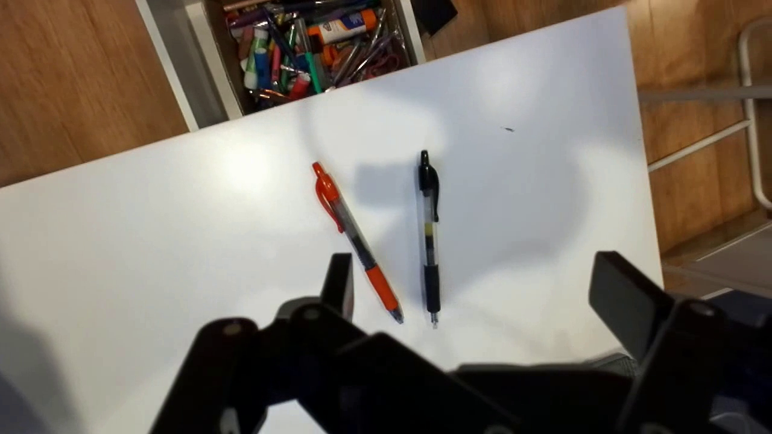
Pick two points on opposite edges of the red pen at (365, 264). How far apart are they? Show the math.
Real span ≈ 13.6 cm
Edges: (312, 165), (396, 321)
Span in the image = √((396 − 312)² + (321 − 165)²) = 177 px
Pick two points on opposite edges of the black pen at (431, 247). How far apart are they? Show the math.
Real span ≈ 13.9 cm
Edges: (426, 150), (436, 326)
Span in the image = √((436 − 426)² + (326 − 150)²) = 176 px
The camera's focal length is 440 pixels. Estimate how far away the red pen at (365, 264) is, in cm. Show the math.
Depth = focal length × real span ÷ span in the image = 440 × 13.6 ÷ 177 = 33.8 cm
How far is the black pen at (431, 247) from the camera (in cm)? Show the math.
Depth = focal length × real span ÷ span in the image = 440 × 13.9 ÷ 176 = 34.8 cm
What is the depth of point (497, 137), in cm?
33.2
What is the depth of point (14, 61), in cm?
90.6
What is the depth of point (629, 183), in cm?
35.6
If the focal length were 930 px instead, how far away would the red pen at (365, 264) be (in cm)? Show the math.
Depth = focal length × real span ÷ span in the image = 930 × 13.6 ÷ 177 = 71.5 cm
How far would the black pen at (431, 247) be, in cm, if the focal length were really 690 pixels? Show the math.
Depth = focal length × real span ÷ span in the image = 690 × 13.9 ÷ 176 = 54.5 cm
